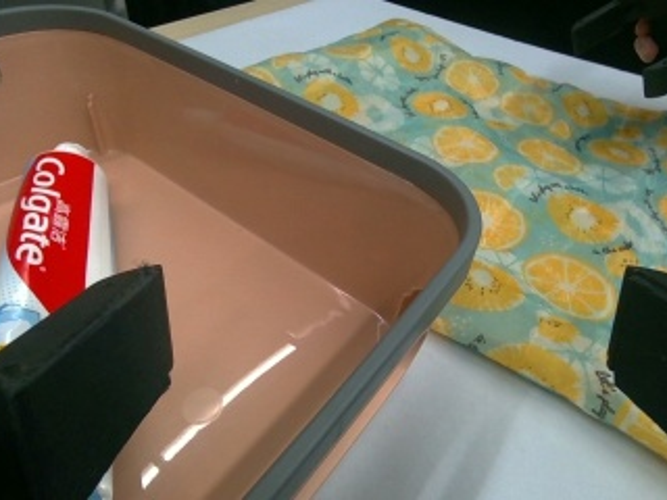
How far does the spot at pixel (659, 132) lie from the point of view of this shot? 35.9 cm
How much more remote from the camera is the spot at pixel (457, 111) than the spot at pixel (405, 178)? 19.6 cm
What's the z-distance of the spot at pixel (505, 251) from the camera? 25.7 cm
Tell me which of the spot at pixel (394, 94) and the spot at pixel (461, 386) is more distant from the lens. The spot at pixel (394, 94)
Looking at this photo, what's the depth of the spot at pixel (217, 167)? 24.7 cm
